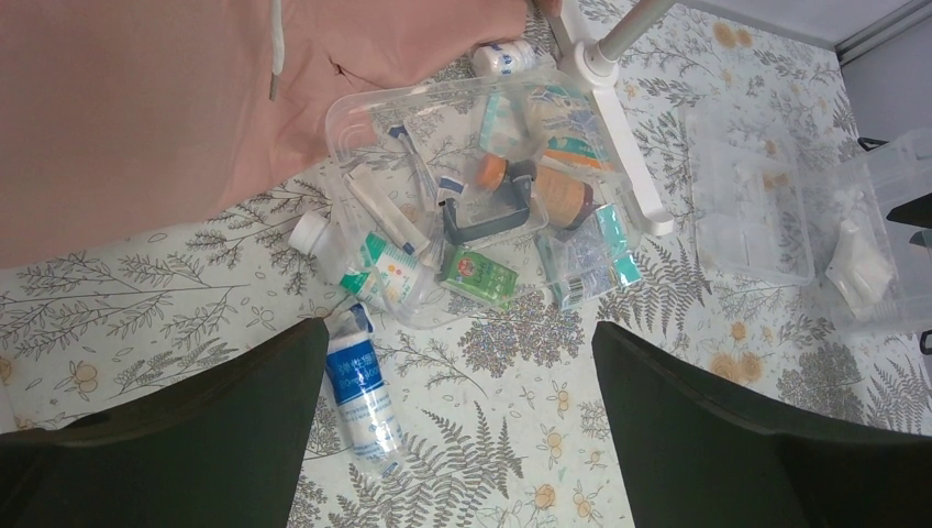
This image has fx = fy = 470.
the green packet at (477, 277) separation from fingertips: 22.8 cm
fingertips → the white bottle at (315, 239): 20.6 cm
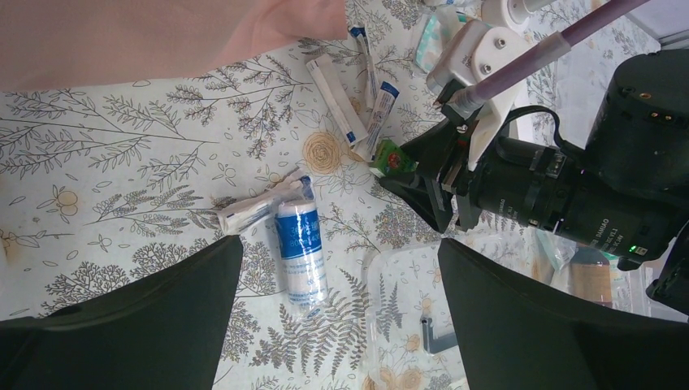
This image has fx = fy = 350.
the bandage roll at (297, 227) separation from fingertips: 12.6 cm
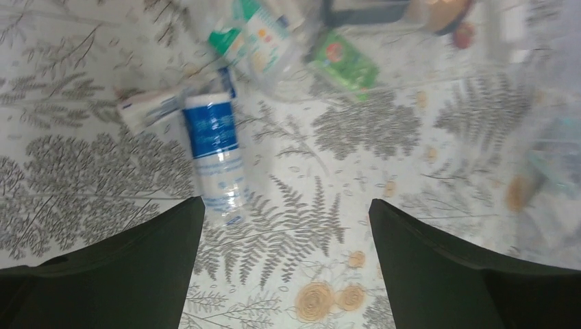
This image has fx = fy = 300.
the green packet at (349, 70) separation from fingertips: 14.7 cm
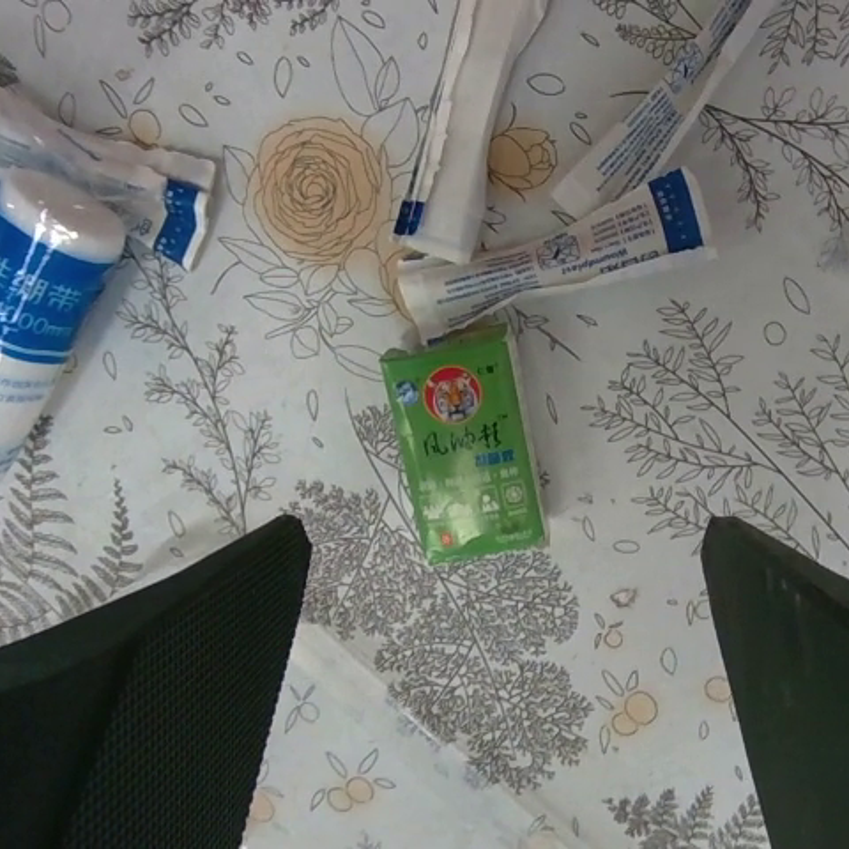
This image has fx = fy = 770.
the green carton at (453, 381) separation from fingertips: 6.0 cm
